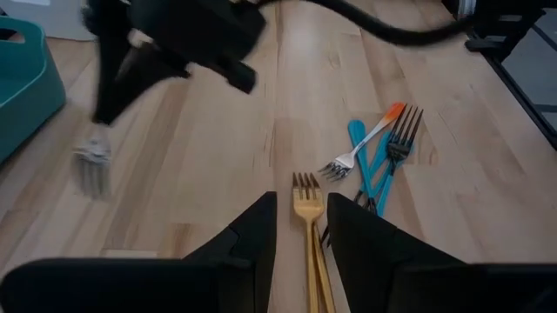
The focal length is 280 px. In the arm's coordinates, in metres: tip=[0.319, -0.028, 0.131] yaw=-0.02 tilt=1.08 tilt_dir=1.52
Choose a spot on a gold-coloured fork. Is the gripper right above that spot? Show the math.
Gold-coloured fork: at (311, 228)
Spot straight below the gripper: (282, 306)
Gap right in the image ~ 0.025 m
Gap up in the image ~ 0.061 m
Image right, in the arm's axes = (cos(yaw), sin(yaw)) = (cos(-0.02), sin(-0.02)) = (1.000, -0.020)
Image up, in the arm's axes = (-sin(yaw), cos(yaw)) = (0.020, 1.000)
Move = gap right * image right + gap up * image up = 0.025 * (1.000, -0.020) + 0.061 * (0.020, 1.000) = (0.026, 0.060) m
New position = tip + move = (0.319, -0.028) + (0.026, 0.060) = (0.345, 0.032) m
Length of the move = sqrt(0.026**2 + 0.060**2) = 0.065 m
Lined up (within 0.02 m)? 0.065 >= 0.02, so no
